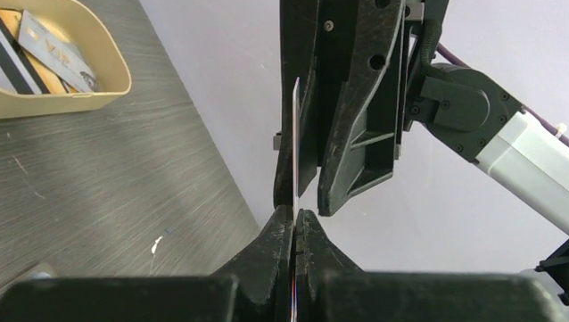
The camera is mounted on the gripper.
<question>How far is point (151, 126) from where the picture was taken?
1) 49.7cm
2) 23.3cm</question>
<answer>1)</answer>
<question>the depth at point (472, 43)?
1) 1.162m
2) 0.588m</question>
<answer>2)</answer>
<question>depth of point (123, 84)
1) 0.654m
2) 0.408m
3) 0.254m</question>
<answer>2)</answer>
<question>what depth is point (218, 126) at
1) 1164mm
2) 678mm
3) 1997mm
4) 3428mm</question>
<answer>2)</answer>
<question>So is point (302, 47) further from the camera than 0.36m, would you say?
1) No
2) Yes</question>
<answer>1)</answer>
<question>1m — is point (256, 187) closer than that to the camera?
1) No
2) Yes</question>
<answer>2)</answer>
